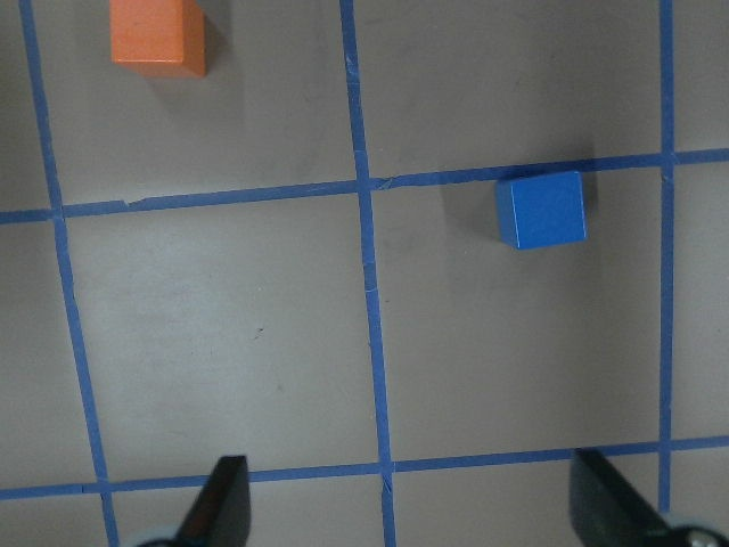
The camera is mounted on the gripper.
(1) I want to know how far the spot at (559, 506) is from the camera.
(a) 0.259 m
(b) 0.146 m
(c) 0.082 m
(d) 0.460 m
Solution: (d) 0.460 m
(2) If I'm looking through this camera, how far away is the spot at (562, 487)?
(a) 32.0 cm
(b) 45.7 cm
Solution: (b) 45.7 cm
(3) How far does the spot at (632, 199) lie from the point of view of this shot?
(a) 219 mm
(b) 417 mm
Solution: (b) 417 mm
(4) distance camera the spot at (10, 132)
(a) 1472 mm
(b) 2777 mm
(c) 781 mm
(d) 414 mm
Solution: (d) 414 mm
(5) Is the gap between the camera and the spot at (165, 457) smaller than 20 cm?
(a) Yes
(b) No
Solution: (b) No
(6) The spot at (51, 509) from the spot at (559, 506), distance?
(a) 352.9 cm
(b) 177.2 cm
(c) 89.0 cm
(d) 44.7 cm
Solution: (d) 44.7 cm
